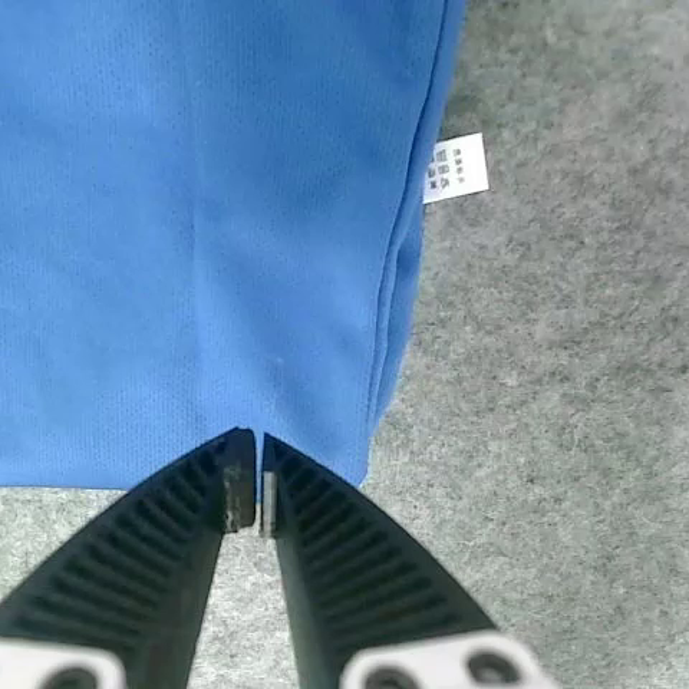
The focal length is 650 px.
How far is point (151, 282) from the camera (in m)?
0.167
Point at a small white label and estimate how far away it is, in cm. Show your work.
Position in the image: (454, 167)
Endpoints: (446, 139), (459, 195)
Span in the image = √((459 − 446)² + (195 − 139)²) = 57 px
Real span ≈ 1.4 cm
Depth = focal length × real span ÷ span in the image = 650 × 1.4 ÷ 57 = 16.0 cm
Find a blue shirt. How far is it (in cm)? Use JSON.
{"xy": [144, 214], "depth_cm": 16.1}
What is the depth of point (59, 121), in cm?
15.3
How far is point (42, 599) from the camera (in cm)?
8.4
